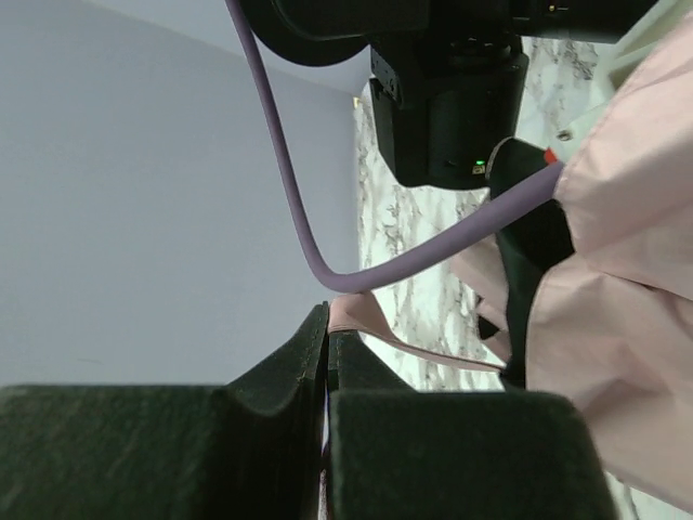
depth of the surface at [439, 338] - 428 mm
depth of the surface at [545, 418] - 32 mm
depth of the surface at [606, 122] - 93 mm
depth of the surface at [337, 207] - 684 mm
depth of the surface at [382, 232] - 588 mm
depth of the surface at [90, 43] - 599 mm
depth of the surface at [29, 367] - 414 mm
